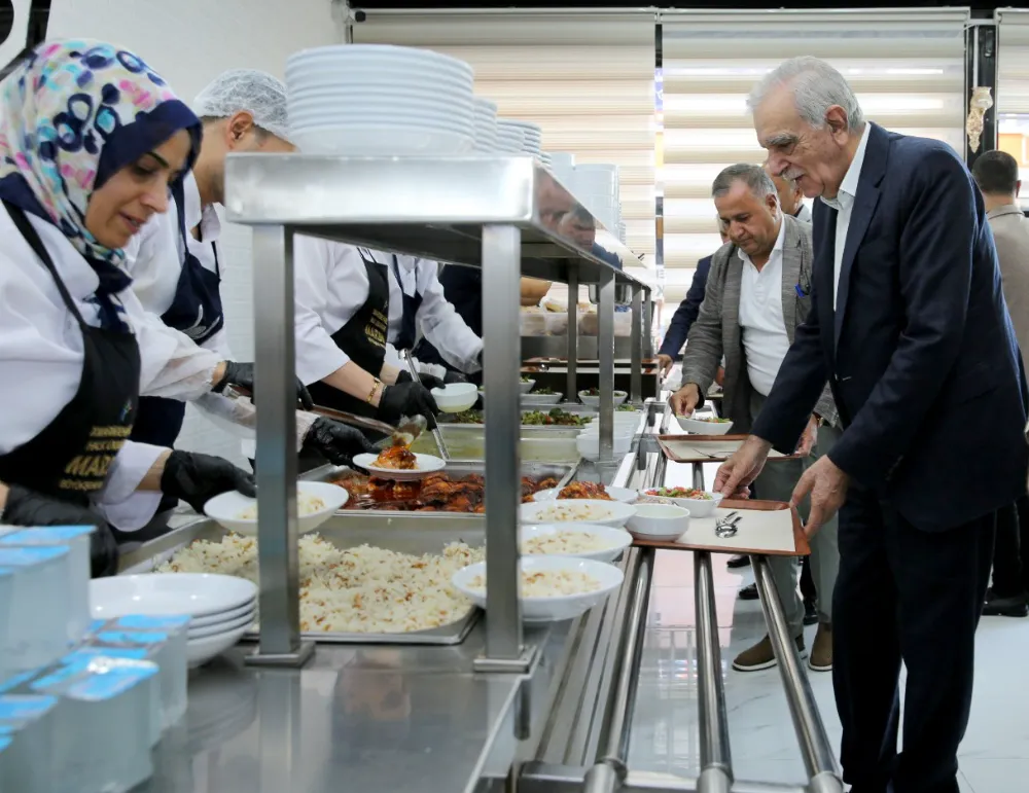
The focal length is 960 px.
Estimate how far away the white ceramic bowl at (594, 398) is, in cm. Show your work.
Edges: (578, 398), (626, 398)
Physical size ≈ 18.9 cm
Size in pixels = 626 − 578 = 48 px
Distance from the camera = focal length × physical size / size in pixels = 960 × 18.9 / 48 = 378.0 cm
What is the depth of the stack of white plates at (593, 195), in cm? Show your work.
Edges: (612, 164), (612, 234)
Physical size ≈ 18.2 cm
Size in pixels = 234 − 164 = 70 px
Distance from the camera = focal length × physical size / size in pixels = 960 × 18.2 / 70 = 249.6 cm
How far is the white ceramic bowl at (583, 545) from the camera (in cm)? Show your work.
Edges: (520, 534), (631, 543)
Physical size ≈ 16.1 cm
Size in pixels = √((631 − 520)² + (543 − 534)²) = 111 px
Distance from the camera = focal length × physical size / size in pixels = 960 × 16.1 / 111 = 139.2 cm
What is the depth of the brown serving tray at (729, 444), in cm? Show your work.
Edges: (664, 454), (798, 454)
Physical size ≈ 37.5 cm
Size in pixels = 798 − 664 = 134 px
Distance from the camera = focal length × physical size / size in pixels = 960 × 37.5 / 134 = 268.7 cm
